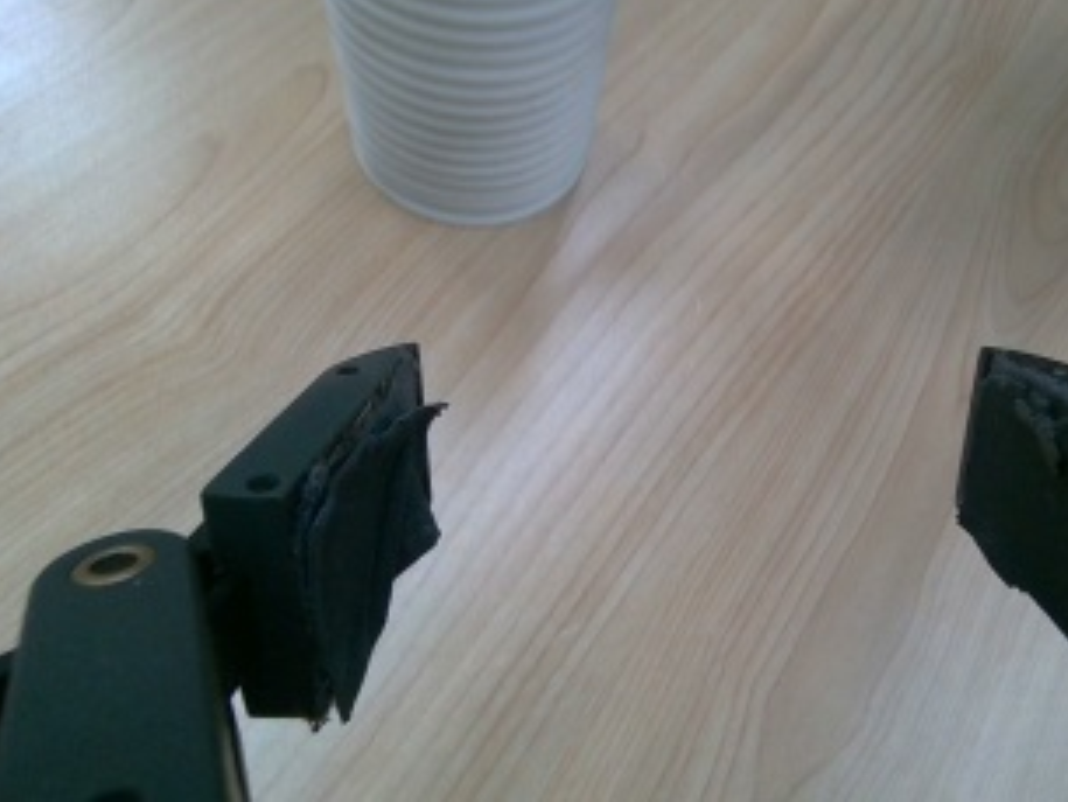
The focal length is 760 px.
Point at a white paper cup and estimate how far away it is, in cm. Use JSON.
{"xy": [467, 40], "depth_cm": 16.4}
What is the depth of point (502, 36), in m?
0.17
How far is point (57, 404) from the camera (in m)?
0.18
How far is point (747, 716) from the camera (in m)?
0.17
